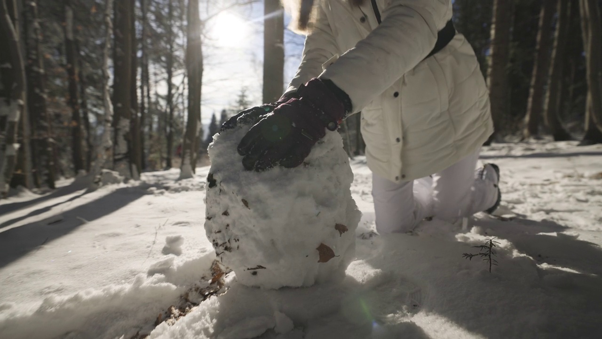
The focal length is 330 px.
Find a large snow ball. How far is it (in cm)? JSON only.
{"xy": [281, 214], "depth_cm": 73.6}
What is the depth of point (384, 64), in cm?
78.0
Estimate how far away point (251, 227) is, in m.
0.753
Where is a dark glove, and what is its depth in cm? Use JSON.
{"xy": [293, 126], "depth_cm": 72.8}
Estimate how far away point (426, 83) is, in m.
1.050
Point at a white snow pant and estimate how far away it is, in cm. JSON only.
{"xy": [432, 197], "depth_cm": 135.1}
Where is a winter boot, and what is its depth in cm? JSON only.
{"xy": [494, 178], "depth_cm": 137.2}
